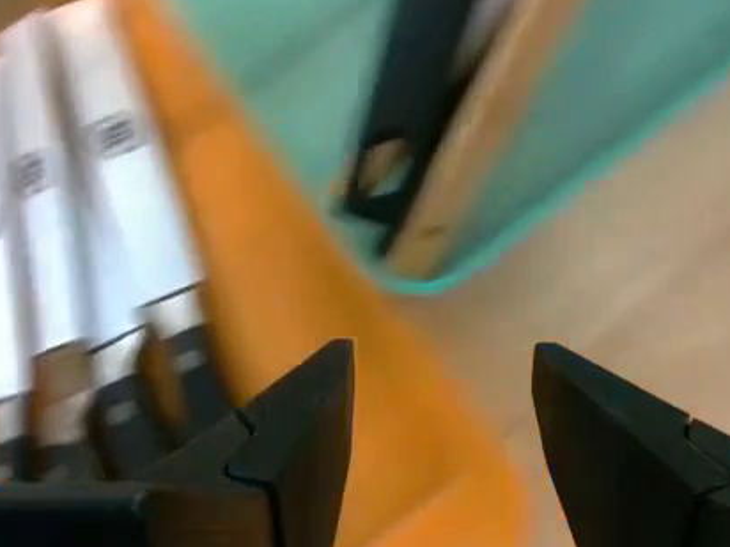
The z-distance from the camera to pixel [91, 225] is 0.21 metres.
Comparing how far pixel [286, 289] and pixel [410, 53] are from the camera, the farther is pixel [286, 289].
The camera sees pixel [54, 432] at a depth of 0.20 metres.
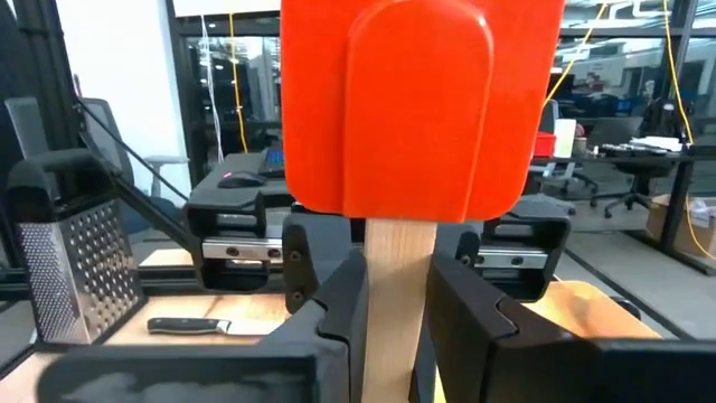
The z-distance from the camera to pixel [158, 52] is 2.94 metres.
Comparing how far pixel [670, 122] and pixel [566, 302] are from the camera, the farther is pixel [670, 122].
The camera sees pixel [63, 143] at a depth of 0.49 metres.
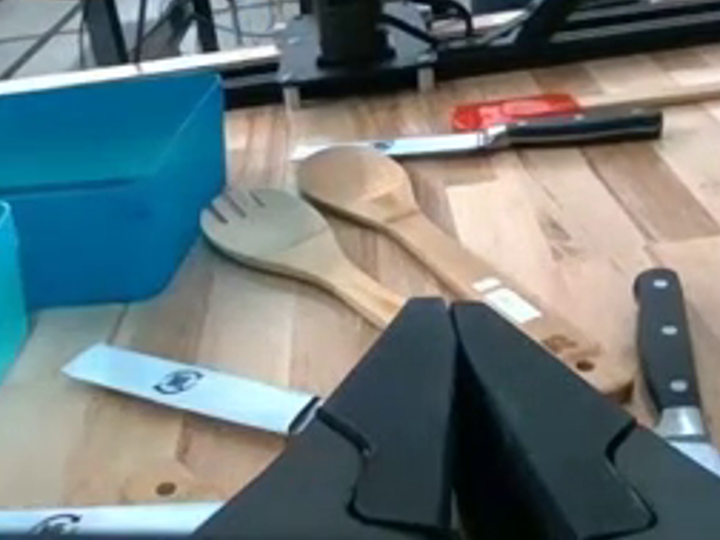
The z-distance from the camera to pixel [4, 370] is 0.44 metres.
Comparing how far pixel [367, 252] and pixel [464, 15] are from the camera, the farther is pixel [464, 15].
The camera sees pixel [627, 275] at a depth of 0.45 metres.
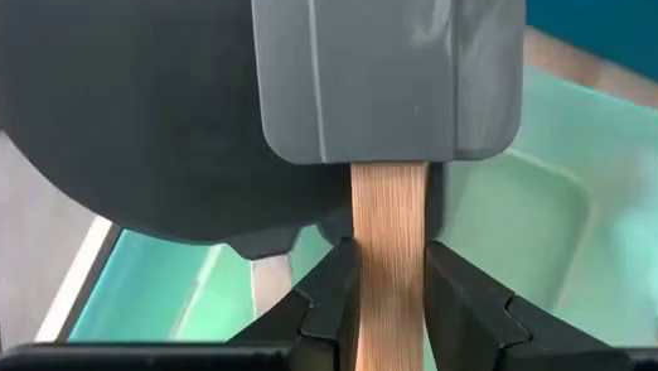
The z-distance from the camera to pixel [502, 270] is 0.19 metres.
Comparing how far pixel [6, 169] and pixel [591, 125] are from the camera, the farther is pixel [6, 169].
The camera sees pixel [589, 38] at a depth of 0.20 metres.
